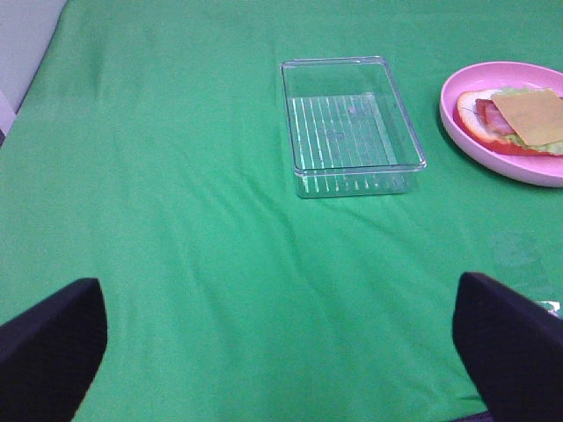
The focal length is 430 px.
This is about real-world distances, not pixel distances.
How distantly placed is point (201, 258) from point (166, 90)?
0.269 m

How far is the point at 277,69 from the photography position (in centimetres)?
61.5

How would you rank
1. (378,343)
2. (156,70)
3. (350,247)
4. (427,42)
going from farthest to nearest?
(427,42), (156,70), (350,247), (378,343)

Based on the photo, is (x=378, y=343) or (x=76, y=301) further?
(x=378, y=343)

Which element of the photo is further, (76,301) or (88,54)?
(88,54)

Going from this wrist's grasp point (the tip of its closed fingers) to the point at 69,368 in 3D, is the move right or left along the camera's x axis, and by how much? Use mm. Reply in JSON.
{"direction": "left", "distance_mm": 49}

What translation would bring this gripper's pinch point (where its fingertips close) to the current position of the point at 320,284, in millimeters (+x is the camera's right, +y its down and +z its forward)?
(38, 54, 279)

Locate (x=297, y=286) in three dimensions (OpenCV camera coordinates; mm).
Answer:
(17, 87, 398)

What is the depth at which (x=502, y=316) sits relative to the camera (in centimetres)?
9.9

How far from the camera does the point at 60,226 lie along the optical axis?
43.8cm

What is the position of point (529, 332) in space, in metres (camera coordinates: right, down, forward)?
(0.051, 0.029, 0.090)

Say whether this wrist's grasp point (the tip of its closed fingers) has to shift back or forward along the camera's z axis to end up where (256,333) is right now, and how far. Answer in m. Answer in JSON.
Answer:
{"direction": "forward", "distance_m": 0.249}

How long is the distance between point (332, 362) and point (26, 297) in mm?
273

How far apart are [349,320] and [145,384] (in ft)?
0.572

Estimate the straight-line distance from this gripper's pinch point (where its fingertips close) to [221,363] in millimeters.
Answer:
262

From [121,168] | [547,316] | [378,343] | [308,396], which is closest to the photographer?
[547,316]

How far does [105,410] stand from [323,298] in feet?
0.637

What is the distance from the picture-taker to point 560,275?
41.0 cm

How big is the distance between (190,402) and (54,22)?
603mm

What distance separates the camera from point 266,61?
62.6 centimetres

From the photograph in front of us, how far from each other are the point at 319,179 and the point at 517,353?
1.217 feet

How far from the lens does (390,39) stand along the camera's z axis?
2.197 feet

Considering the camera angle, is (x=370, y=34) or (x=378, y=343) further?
(x=370, y=34)

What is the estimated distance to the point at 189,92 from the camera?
0.579 metres

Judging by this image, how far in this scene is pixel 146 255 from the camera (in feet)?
1.370

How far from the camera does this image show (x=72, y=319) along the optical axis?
0.334 ft

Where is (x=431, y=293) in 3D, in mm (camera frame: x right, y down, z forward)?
(138, 92, 397)
